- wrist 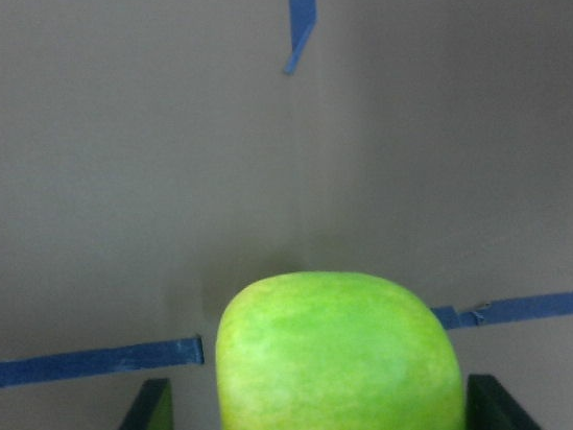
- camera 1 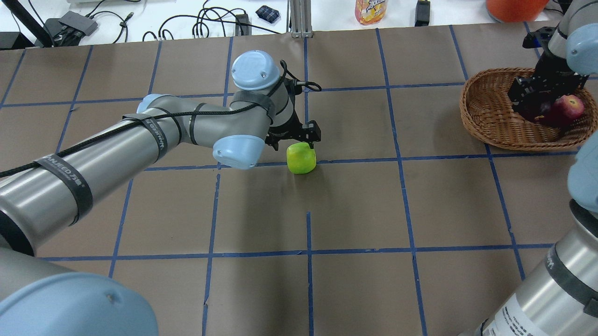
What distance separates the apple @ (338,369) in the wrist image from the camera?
133 mm.

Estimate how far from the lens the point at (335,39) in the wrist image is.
173 mm.

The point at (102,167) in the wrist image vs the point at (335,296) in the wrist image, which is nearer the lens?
The point at (335,296) in the wrist image.

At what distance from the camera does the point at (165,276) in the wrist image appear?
182 mm.

